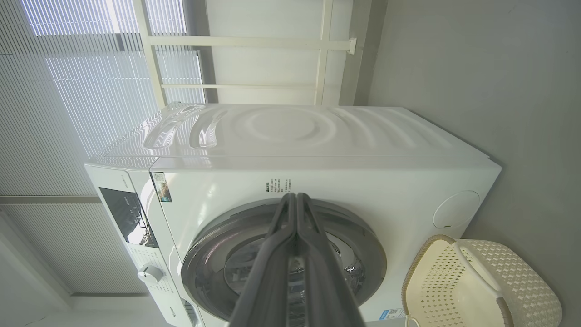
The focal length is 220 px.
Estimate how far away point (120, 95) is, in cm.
130.1
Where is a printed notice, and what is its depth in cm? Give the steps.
Pixel: (279, 185)
Edge pixels: (265, 185), (291, 185)
Apparent size = 291 - 265 = 26 px
Real size ~ 4.9 cm
Distance = focal length * real size / apparent size = 220 * 4.9 / 26 = 41.5 cm
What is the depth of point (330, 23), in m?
1.127
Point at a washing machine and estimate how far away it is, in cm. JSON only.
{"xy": [194, 176], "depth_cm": 40.9}
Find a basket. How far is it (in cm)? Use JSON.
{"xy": [473, 287], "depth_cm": 53.1}
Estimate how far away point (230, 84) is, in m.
1.236
